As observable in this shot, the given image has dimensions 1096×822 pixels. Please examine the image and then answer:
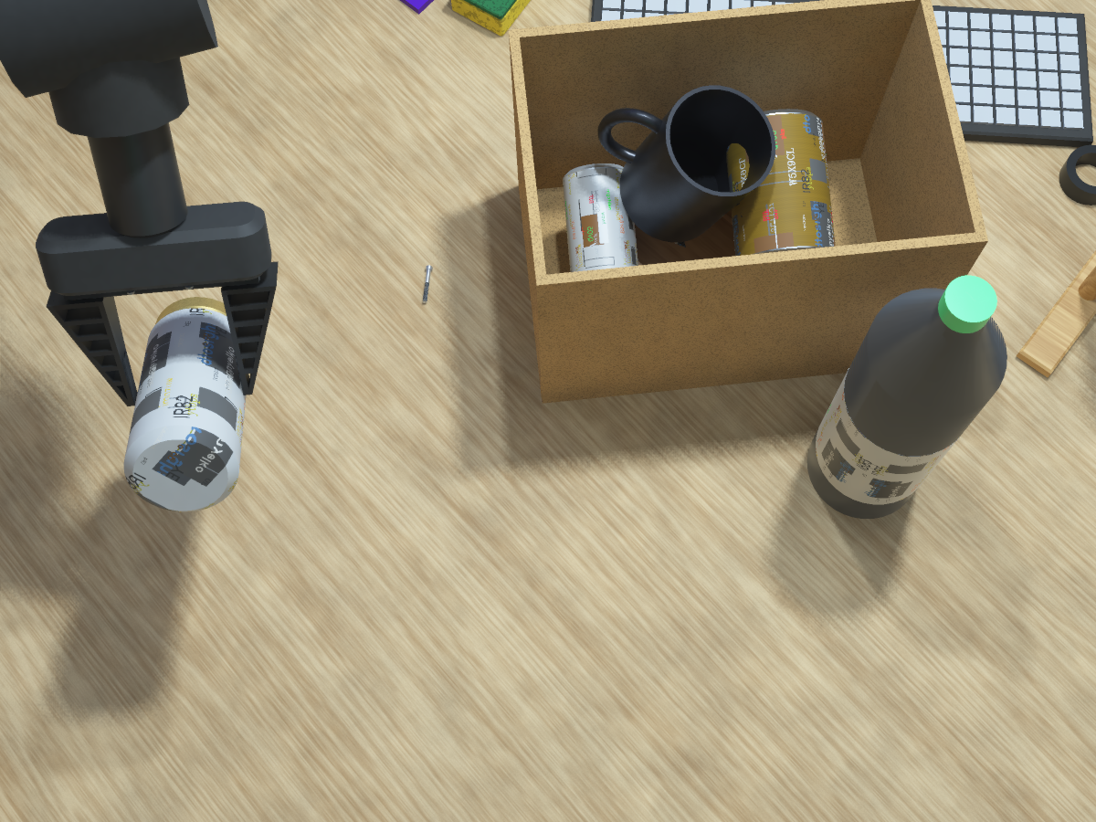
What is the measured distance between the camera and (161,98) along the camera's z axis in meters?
0.739

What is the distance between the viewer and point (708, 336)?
1.020 m

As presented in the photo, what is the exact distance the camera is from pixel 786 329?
102.3 cm

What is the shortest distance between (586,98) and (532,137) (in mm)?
65

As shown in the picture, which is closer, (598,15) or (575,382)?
(575,382)

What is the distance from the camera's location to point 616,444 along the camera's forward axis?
43.41 inches

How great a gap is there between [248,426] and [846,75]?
1.780 feet

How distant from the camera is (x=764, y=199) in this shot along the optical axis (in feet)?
3.321

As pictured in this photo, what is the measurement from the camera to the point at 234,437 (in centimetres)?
83.9

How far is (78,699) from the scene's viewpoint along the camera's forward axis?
3.405 feet

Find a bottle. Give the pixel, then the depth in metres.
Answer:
[908, 396], 0.858 metres

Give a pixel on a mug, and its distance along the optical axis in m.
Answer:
(697,152), 1.082 m

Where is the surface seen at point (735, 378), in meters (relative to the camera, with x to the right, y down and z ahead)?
(0.150, -0.026, 1.108)

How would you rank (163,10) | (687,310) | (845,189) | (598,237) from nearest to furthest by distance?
1. (163,10)
2. (687,310)
3. (598,237)
4. (845,189)

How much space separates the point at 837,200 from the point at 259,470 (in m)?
0.529

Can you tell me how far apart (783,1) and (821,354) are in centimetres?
35.4

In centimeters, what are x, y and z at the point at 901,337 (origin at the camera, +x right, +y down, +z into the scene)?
(21.7, -4.5, 84.9)

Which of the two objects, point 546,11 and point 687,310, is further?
point 546,11

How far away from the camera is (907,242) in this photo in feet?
3.007
